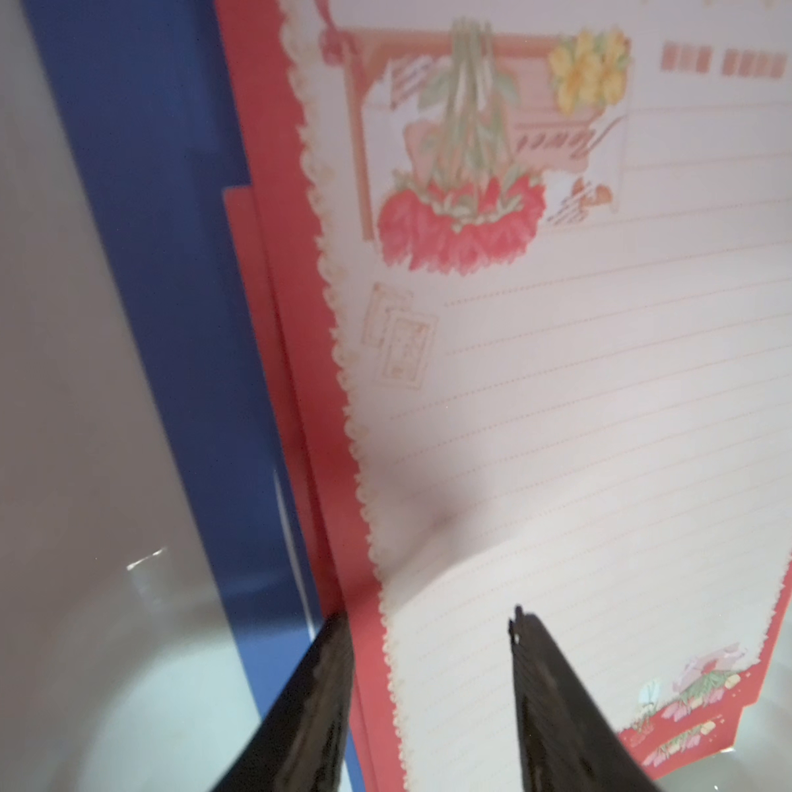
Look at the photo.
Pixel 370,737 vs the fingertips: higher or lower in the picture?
Lower
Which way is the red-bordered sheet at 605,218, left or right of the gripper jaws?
Right
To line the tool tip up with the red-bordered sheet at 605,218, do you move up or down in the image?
Up
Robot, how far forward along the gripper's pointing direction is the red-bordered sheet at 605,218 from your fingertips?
About 2.7 centimetres
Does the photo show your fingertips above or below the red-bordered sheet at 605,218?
Below
